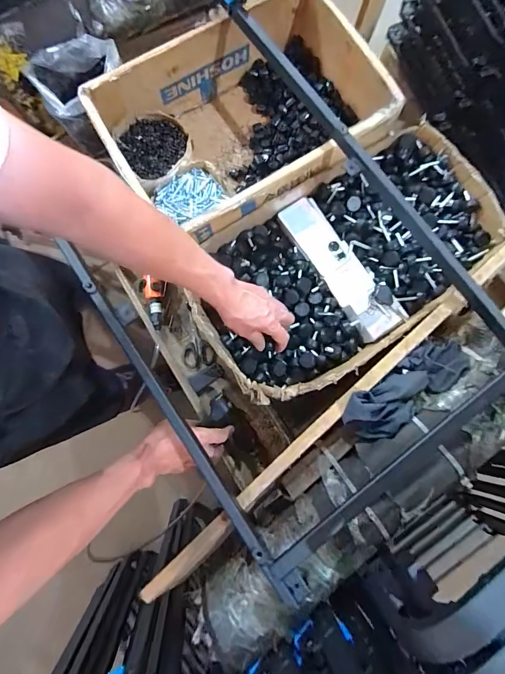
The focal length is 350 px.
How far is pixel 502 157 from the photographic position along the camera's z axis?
1.08 metres

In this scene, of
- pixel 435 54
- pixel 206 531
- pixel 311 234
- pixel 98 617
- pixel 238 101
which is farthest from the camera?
pixel 435 54

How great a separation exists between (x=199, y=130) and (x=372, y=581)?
2.887 ft

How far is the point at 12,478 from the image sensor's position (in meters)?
1.10

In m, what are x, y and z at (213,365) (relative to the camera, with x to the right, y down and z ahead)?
(-0.085, 0.050, 0.768)

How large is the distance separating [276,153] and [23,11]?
0.55m

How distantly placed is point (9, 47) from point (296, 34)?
58.7 centimetres

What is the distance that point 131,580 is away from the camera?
3.624ft

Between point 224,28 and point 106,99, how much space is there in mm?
270

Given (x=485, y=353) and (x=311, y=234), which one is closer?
(x=485, y=353)

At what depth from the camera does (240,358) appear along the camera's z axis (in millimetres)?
647

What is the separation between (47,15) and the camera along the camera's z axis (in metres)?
0.60

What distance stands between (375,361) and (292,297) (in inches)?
7.46

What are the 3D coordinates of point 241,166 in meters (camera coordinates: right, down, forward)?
(-0.024, -0.400, 0.752)

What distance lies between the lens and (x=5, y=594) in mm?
379

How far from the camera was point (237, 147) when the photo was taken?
2.488 ft

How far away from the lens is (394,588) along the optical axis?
444 millimetres

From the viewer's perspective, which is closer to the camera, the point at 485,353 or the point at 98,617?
the point at 485,353

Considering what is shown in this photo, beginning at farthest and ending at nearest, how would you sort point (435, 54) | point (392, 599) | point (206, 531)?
point (435, 54)
point (206, 531)
point (392, 599)

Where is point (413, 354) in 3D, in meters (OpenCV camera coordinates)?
(0.259, 0.020, 0.566)

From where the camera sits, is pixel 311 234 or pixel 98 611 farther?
pixel 98 611

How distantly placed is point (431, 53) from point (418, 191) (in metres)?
1.12

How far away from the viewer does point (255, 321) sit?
0.55 metres
